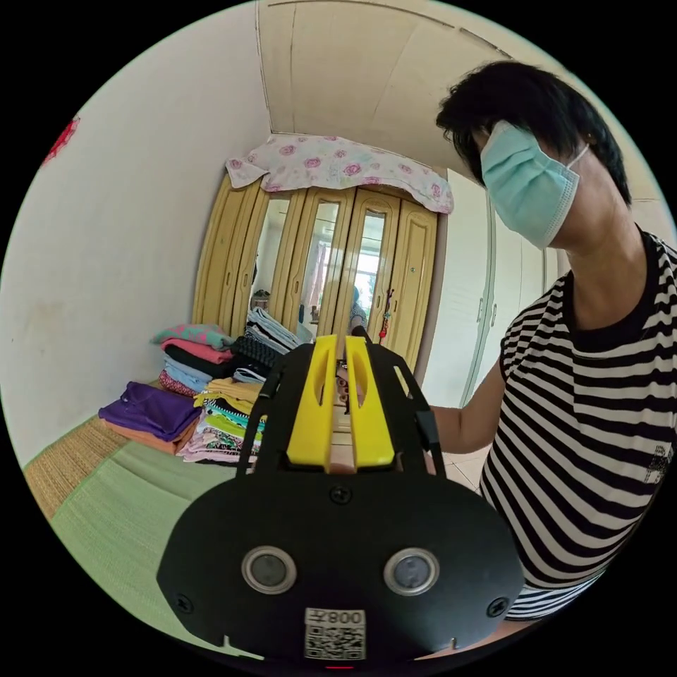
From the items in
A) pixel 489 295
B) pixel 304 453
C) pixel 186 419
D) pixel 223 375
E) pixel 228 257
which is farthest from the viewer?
pixel 489 295

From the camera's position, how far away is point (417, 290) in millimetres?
1518

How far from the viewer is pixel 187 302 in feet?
3.995

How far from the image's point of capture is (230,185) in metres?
1.113

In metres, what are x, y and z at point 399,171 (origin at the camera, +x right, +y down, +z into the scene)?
(0.442, -1.290, 1.101)

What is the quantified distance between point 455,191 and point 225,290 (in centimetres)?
209.9

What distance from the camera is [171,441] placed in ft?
1.695

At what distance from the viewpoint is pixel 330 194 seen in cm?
126.9

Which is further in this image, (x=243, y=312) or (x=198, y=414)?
(x=243, y=312)

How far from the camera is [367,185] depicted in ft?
4.046

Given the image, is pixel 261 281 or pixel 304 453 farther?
pixel 261 281

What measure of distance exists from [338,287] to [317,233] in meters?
0.447

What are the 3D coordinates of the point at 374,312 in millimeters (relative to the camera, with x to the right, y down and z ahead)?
(265, -250, 1521)

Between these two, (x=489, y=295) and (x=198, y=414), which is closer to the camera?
(x=198, y=414)

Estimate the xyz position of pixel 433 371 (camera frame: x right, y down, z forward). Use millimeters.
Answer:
(812, 228, 1612)

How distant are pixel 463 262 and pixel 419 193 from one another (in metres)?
0.677

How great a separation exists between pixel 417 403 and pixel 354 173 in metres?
1.654

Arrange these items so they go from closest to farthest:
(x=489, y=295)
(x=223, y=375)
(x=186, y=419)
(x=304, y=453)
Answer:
(x=304, y=453) → (x=186, y=419) → (x=223, y=375) → (x=489, y=295)

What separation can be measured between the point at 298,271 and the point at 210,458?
4.123ft

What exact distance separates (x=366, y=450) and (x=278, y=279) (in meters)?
1.461

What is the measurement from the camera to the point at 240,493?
0.044 m

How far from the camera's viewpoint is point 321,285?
1.434m

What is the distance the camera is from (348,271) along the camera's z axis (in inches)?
56.32
